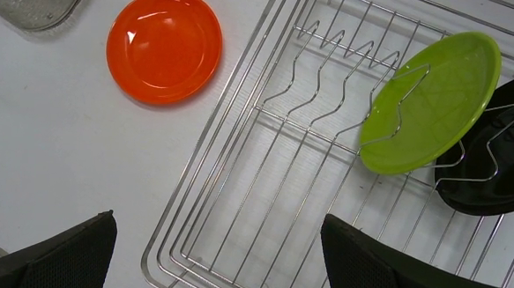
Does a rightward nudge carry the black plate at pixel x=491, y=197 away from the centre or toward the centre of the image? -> away from the centre
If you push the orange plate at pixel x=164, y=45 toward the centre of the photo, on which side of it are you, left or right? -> left
